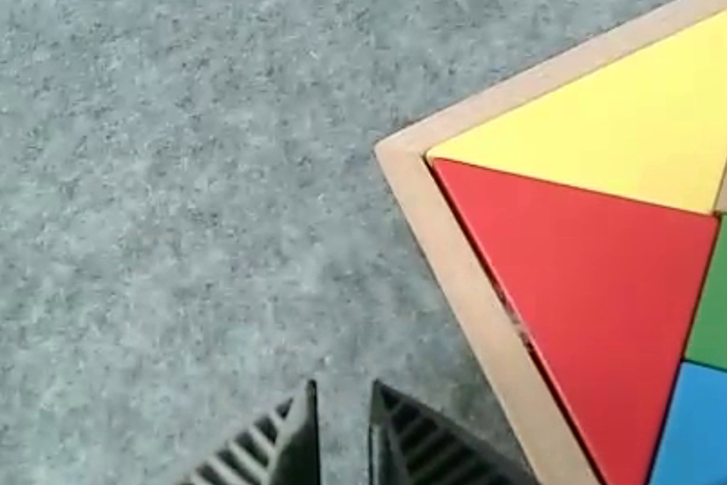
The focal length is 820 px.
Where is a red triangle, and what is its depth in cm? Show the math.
Position in the image: (599, 274)
Endpoints: (533, 341), (714, 242)
Apparent size = sqrt((714 - 533)^2 + (341 - 242)^2) = 206 px
Physical size: about 4.2 cm
Depth = focal length * physical size / apparent size = 820 * 4.2 / 206 = 16.7 cm
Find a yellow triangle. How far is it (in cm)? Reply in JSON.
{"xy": [641, 129], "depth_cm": 18.4}
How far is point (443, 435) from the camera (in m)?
0.12
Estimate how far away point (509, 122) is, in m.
0.19
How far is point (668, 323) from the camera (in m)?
0.16
